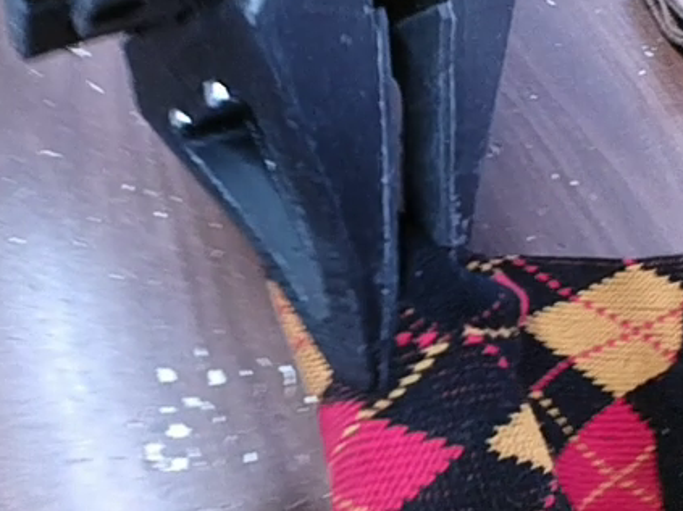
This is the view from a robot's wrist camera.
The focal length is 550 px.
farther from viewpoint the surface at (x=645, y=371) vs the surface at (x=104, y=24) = surface at (x=645, y=371)
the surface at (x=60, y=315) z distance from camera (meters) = 0.14
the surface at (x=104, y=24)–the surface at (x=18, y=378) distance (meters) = 0.11
